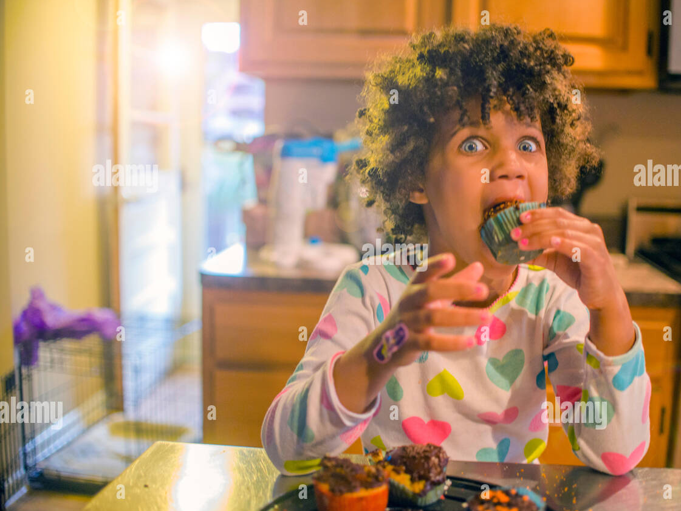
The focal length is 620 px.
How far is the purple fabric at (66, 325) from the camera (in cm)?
198.1
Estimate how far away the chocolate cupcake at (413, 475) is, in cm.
58.2
